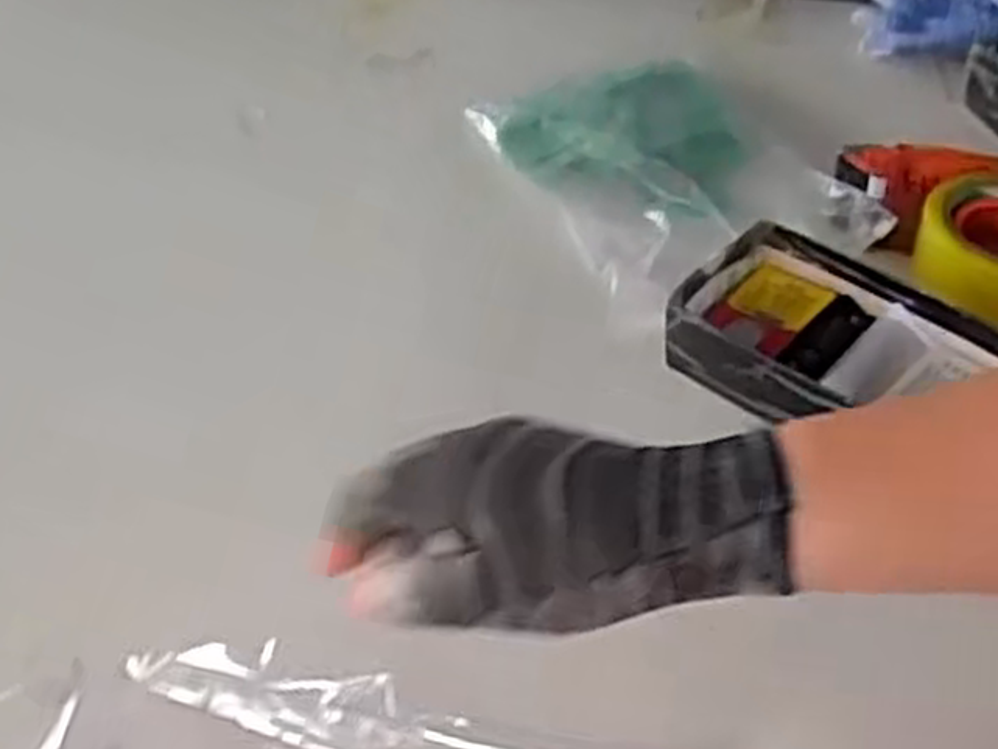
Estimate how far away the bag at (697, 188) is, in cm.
88.9
